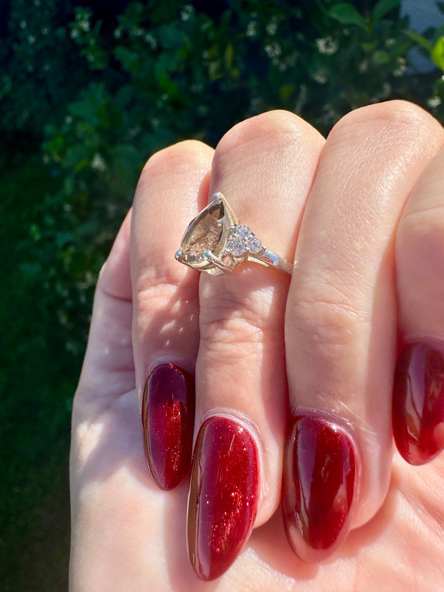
Along its longest axis, the pear shaped gemstone measures 1.0 centimetres.
